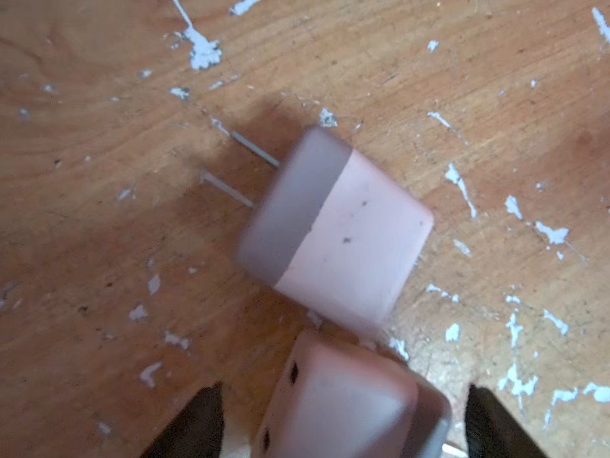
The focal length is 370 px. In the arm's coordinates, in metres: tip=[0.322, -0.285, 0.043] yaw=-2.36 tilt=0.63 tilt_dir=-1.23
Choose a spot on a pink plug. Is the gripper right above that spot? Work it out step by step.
Pink plug: at (343, 448)
Going straight down, the gripper lands at: (339, 404)
Offset right in the image ~ 0.001 m
Offset up in the image ~ -0.010 m
Image right, in the arm's axes = (cos(yaw), sin(yaw)) = (cos(-2.36), sin(-2.36)) = (-0.710, -0.704)
Image up, in the arm's axes = (-sin(yaw), cos(yaw)) = (0.704, -0.710)
Move = offset right * image right + offset up * image up = 0.001 * (-0.710, -0.704) + (-0.010) * (0.704, -0.710) = (-0.008, 0.006) m
Goal = tip + move = (0.322, -0.285) + (-0.008, 0.006) = (0.314, -0.279) m
Distance to move = sqrt((-0.008)**2 + 0.006**2) = 0.010 m
Lined up (within 0.02 m)? 0.010 < 0.02, so yes
